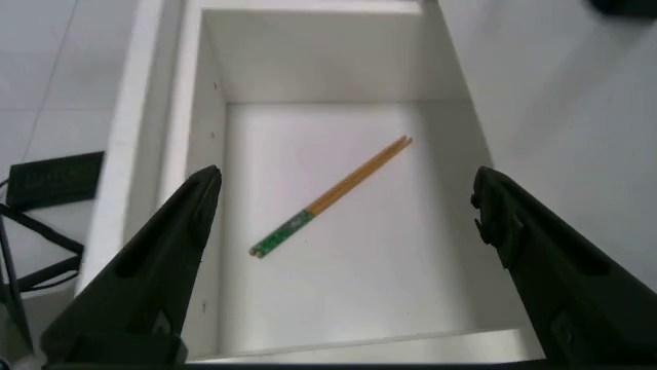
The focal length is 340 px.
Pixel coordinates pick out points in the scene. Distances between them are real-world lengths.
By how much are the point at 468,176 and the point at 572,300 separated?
343mm

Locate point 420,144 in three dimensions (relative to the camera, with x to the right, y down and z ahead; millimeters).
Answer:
(118, -51, 411)

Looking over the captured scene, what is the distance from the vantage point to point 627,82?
0.134 m

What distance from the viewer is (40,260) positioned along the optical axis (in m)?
0.673

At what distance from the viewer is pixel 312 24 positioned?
332mm

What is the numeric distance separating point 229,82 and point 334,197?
18.4 cm

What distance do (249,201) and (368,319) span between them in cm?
17.6

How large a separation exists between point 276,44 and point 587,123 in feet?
0.955

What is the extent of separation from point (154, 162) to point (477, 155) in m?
0.353

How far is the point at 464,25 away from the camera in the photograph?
24.7 centimetres

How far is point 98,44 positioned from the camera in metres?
0.921

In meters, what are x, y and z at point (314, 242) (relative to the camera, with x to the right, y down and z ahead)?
(-0.011, 0.060, 0.356)

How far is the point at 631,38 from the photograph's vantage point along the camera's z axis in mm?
131

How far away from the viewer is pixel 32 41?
93.0 cm

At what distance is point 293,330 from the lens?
0.320 metres

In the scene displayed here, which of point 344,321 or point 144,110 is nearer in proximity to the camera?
point 144,110

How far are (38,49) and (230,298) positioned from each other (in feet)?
3.402

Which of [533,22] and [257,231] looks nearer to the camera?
[533,22]

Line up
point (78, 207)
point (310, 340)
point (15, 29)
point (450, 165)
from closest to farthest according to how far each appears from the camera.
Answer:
point (310, 340) < point (450, 165) < point (78, 207) < point (15, 29)

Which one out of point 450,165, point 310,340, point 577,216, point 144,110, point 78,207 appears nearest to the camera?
point 577,216

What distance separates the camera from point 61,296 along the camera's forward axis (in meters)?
0.449

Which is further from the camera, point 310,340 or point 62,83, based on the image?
point 62,83

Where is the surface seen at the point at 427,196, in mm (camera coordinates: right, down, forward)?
(118, 13, 383)
